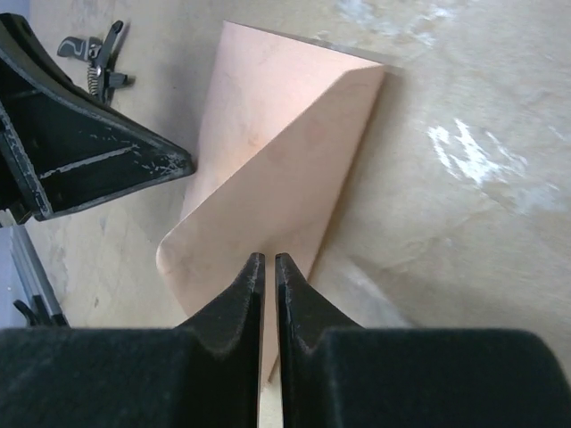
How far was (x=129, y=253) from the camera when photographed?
31.6 cm

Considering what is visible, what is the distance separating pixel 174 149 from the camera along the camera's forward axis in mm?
219

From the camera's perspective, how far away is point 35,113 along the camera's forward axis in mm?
188

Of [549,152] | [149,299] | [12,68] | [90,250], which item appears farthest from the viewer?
[90,250]

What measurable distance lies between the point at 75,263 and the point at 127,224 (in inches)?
6.45

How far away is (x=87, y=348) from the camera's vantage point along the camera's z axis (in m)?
0.03

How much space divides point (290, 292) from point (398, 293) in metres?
0.05

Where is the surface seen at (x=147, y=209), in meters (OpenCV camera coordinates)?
(-0.103, -0.004, 0.286)

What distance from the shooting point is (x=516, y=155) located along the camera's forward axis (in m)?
0.11

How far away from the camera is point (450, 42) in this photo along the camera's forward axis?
0.12 m

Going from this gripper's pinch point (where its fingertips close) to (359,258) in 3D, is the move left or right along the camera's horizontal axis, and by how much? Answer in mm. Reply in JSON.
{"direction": "right", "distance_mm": 35}

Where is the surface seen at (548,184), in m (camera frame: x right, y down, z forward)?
(0.072, -0.008, 0.108)

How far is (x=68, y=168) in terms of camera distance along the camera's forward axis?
0.20 metres

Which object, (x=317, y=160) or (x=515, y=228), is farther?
(x=317, y=160)

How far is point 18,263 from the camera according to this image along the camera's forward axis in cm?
65.4

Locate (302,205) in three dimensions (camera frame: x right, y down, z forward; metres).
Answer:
(0.007, -0.003, 0.153)

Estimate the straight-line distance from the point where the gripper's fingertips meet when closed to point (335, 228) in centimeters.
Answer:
3.8

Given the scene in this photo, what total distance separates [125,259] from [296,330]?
0.908ft

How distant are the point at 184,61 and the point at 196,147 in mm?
55

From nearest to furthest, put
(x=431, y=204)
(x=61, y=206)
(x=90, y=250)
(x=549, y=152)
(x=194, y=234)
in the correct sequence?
(x=549, y=152) → (x=431, y=204) → (x=194, y=234) → (x=61, y=206) → (x=90, y=250)

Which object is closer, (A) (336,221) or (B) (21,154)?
(A) (336,221)

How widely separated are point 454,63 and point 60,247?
0.49 m

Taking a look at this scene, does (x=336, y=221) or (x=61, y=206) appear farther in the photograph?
(x=61, y=206)

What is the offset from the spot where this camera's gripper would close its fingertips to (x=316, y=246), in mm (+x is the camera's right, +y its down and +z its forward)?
(19, -15, 14)

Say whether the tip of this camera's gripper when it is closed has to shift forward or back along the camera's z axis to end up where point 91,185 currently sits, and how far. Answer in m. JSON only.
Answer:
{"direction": "forward", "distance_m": 0.063}

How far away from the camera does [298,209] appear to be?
0.504 feet

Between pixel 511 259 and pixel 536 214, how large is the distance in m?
0.01
